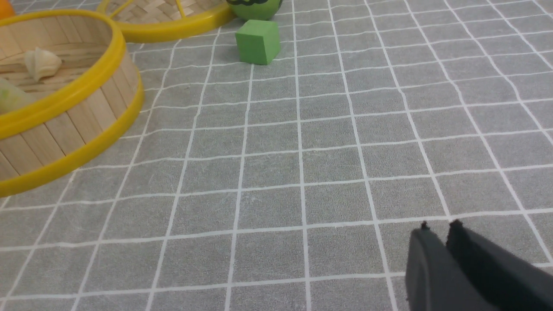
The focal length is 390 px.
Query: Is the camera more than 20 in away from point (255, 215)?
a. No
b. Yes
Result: a
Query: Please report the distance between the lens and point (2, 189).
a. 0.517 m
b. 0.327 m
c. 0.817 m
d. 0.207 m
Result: b
